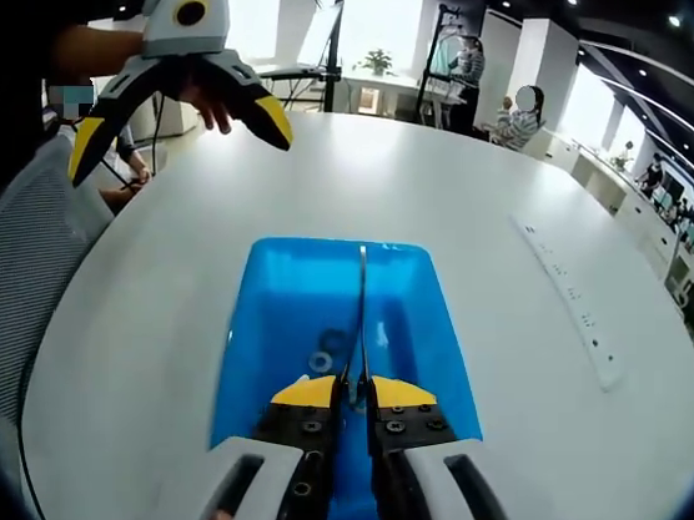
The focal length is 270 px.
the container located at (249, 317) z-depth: 5.8 inches
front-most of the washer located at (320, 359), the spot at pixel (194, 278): the washer located at (320, 359)
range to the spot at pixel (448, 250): 10.7 inches
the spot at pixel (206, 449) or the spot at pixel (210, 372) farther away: the spot at pixel (210, 372)
